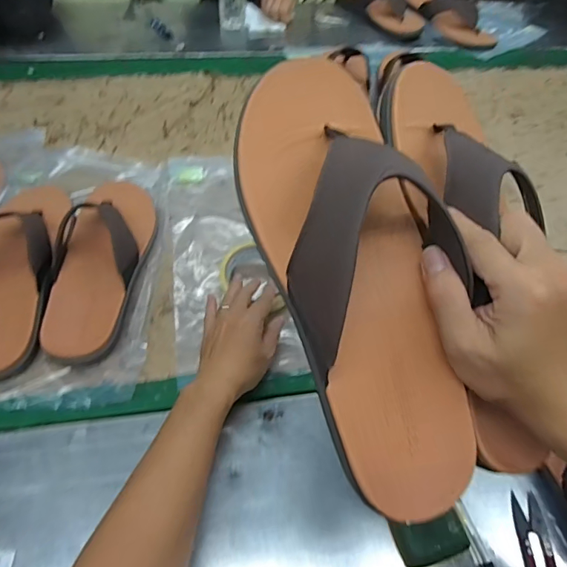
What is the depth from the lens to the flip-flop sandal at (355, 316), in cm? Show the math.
Edges: (283, 63), (456, 502)
Real size parallel to the image plane ≈ 27.0 cm
Apparent size = √((456 - 283)² + (502 - 63)²) = 472 px
Focal length ≈ 430 px
Distance from the camera = focal length · real size / apparent size = 430 · 27.0 / 472 = 24.6 cm
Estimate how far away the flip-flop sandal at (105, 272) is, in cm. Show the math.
Edges: (125, 181), (60, 363)
Real size parallel to the image plane ≈ 24.5 cm
Apparent size = √((125 - 60)² + (363 - 181)²) = 193 px
Distance from the camera = focal length · real size / apparent size = 430 · 24.5 / 193 = 54.6 cm
